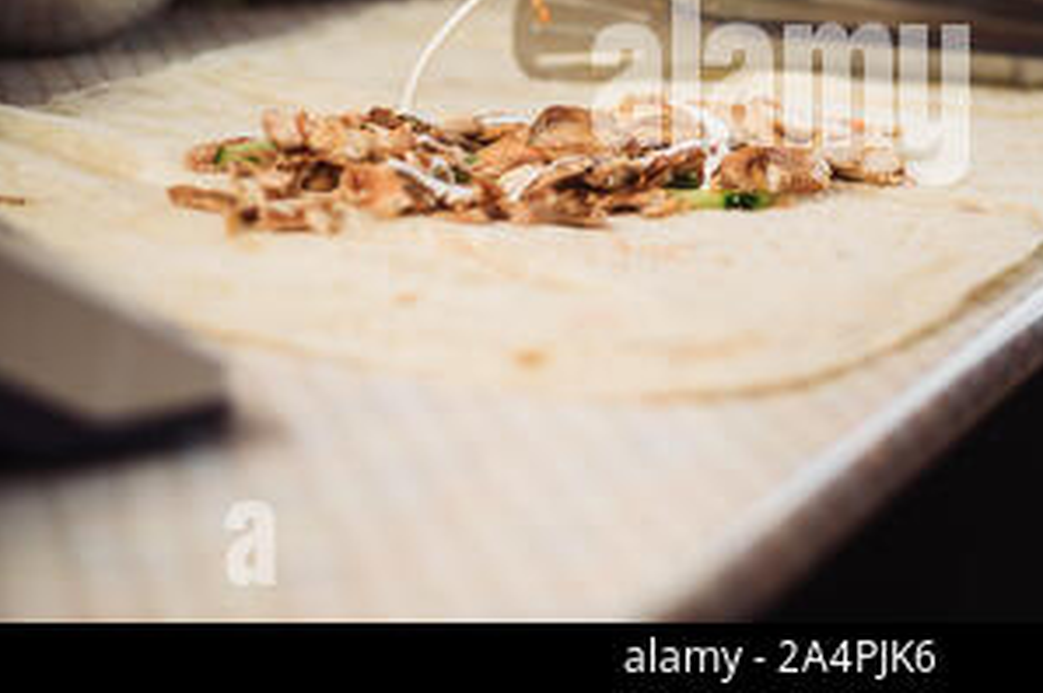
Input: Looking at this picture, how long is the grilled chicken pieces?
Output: 10.1 inches.
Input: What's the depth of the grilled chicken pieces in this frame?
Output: 35.4 inches.
